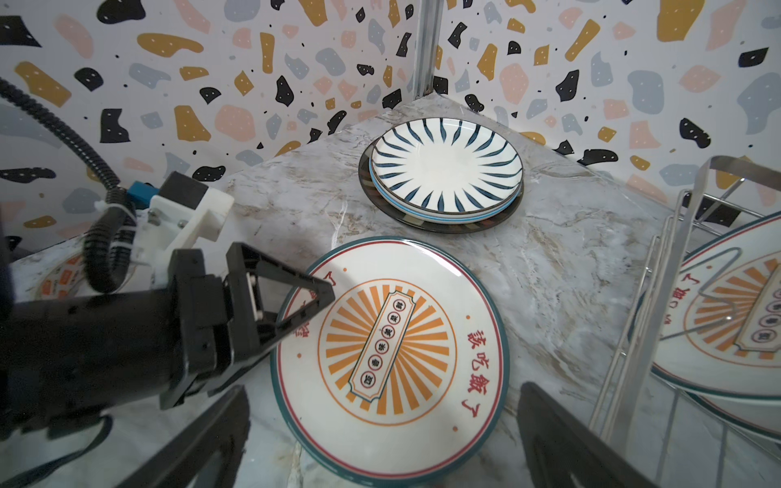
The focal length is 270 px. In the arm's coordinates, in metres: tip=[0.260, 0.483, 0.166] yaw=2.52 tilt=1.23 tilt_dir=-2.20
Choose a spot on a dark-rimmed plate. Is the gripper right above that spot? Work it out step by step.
Dark-rimmed plate: pixel (448, 229)
Spot straight below the gripper: (379, 455)
Offset right in the picture ~ 0.077 m
Offset up in the picture ~ 0.194 m
Picture right, in the arm's axes = (cos(yaw), sin(yaw)) = (cos(2.52), sin(2.52)) = (-0.813, 0.582)
Picture up, in the arm's axes = (-sin(yaw), cos(yaw)) = (-0.582, -0.813)
Move = offset right * picture right + offset up * picture up = 0.077 * (-0.813, 0.582) + 0.194 * (-0.582, -0.813) = (-0.176, -0.113) m
New position = tip + move = (0.260, 0.483) + (-0.176, -0.113) = (0.084, 0.370) m
Length of the move = sqrt((-0.176)**2 + (-0.113)**2) = 0.209 m
Lined up (within 0.02 m)? 0.209 >= 0.02, so no
